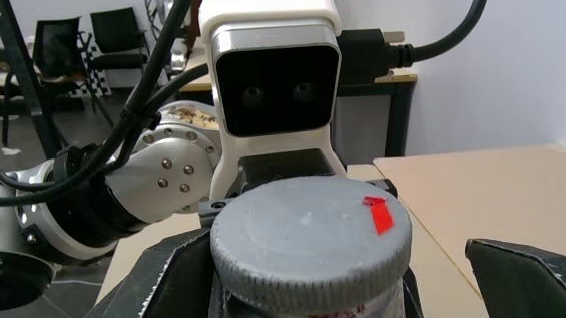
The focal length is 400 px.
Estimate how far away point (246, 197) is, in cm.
9.9
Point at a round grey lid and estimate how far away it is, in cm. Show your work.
Pixel: (297, 244)
Opposite edges: (211, 244), (410, 244)
Size in pixels = 410 - 211 = 199 px
True size ~ 4.2 cm
Distance from the camera = focal length * true size / size in pixels = 400 * 4.2 / 199 = 8.4 cm
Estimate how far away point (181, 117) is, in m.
0.21
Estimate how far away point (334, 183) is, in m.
0.10
